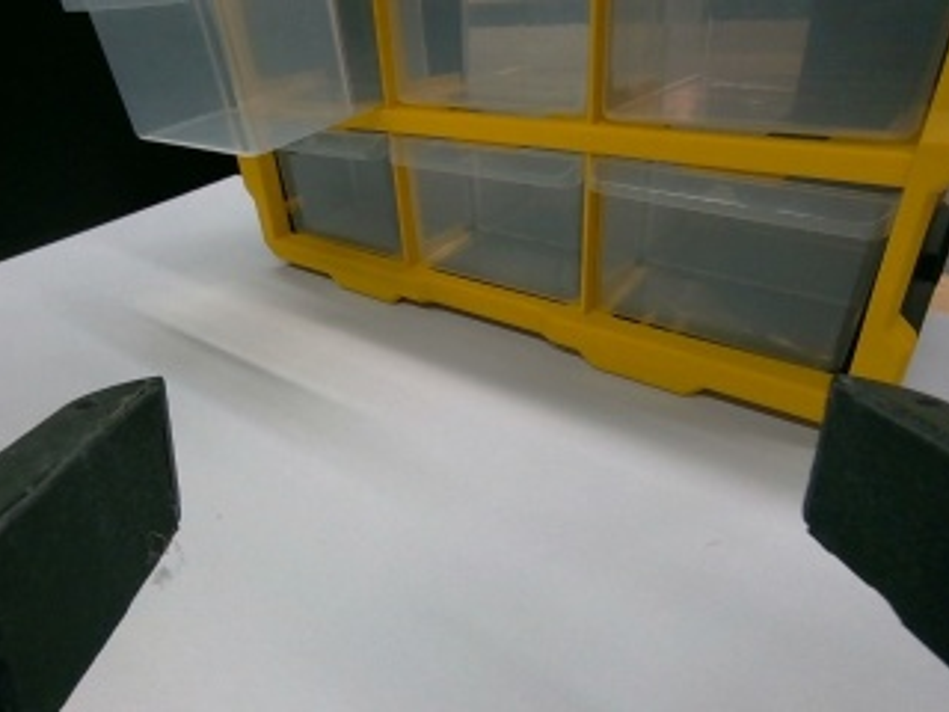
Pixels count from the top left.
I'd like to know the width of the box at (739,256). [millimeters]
110
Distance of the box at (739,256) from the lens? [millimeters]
273
